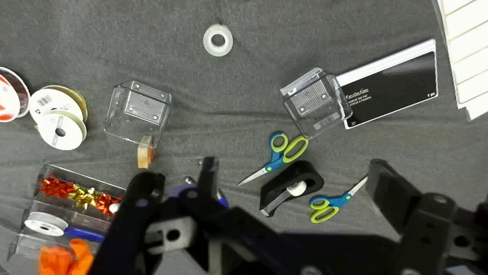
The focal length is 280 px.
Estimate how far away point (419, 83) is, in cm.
58.1
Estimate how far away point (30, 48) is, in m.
0.506
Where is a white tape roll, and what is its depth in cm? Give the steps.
Location: (217, 50)
Opposite edges: (217, 24), (217, 56)
Size in pixels = 56 - 24 = 32 px
Physical size ≈ 5.6 cm
Depth = focal length × physical size / size in pixels = 280 × 5.6 / 32 = 49.0 cm
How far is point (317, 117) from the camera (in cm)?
56.4
